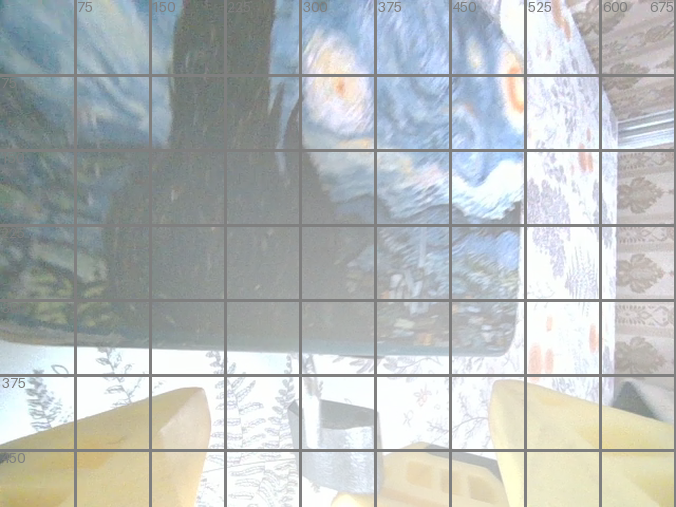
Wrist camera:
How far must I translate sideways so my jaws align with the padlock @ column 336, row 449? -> The side offset from the fingertips to the padlock @ column 336, row 449 works out to 4 millimeters to the left.
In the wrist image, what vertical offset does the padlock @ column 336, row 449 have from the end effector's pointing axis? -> The up/down move of the end effector in its own frame that lines it up with the padlock @ column 336, row 449 is 41 millimeters down.
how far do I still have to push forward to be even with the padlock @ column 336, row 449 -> To be level with the padlock @ column 336, row 449, the gripper must still advance 21 millimeters.
